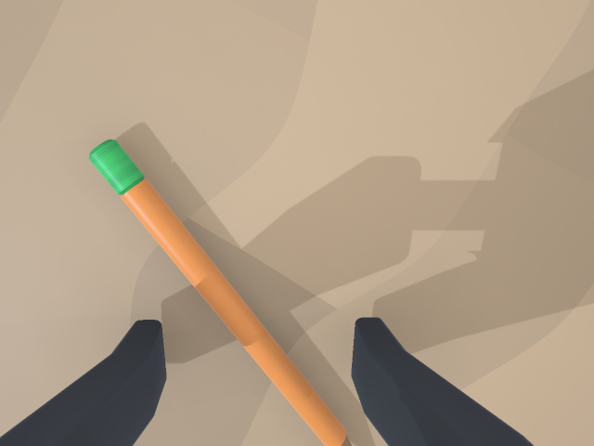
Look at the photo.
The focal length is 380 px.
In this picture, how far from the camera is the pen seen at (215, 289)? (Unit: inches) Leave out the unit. 4.3
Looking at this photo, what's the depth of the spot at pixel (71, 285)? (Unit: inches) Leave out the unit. 4.5
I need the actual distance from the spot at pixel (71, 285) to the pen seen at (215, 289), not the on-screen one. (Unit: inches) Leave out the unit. 1.9
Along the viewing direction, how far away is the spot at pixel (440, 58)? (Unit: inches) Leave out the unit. 4.2
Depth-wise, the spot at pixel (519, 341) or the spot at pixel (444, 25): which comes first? spot at pixel (444, 25)
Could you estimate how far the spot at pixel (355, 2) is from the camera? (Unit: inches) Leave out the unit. 4.0
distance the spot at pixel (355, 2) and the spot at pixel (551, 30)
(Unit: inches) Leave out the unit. 2.1
